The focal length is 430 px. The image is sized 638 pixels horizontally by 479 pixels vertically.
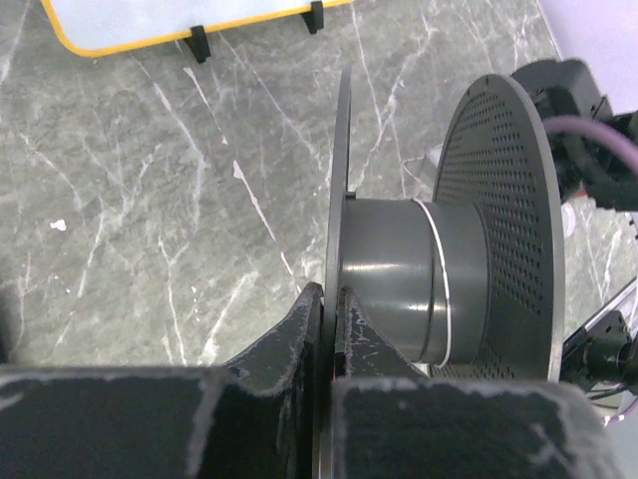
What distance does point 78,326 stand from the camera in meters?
0.415

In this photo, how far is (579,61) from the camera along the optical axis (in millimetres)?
307

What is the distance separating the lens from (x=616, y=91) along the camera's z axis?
27.74 inches

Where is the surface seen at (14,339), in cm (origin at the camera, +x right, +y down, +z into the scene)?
(-26.7, 8.8, 39.8)

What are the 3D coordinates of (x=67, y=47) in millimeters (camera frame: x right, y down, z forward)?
(-230, -176, 413)

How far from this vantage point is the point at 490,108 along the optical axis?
0.193 m

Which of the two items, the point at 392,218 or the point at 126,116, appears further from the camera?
the point at 126,116

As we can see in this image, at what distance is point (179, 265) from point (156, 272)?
0.024 meters

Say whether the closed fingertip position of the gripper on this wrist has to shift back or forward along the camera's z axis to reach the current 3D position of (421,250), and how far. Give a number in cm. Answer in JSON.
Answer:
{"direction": "forward", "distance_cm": 2.9}

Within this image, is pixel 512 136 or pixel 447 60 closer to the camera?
pixel 512 136

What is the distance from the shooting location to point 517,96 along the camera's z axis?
0.529ft

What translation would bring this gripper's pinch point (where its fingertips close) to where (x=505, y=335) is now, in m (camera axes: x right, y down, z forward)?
(0.062, 0.017, 0.002)

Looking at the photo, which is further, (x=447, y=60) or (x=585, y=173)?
(x=447, y=60)

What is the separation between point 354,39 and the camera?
56.5 cm

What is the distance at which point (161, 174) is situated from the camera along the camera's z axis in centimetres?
45.9

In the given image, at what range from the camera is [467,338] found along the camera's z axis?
177 mm

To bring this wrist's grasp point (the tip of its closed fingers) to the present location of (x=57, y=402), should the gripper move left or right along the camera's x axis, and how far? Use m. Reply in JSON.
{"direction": "left", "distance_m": 0.026}

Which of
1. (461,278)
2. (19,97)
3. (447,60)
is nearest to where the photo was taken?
(461,278)

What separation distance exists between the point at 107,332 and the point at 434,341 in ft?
1.152

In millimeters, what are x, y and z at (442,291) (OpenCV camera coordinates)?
(51, 22, 174)

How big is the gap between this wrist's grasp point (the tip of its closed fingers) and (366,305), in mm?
31

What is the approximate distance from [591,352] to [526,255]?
0.610 m

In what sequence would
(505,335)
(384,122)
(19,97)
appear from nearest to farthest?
(505,335) → (19,97) → (384,122)

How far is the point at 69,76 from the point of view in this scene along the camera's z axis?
44.0 centimetres

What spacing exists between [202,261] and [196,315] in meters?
0.056

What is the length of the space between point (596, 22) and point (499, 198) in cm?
74.1
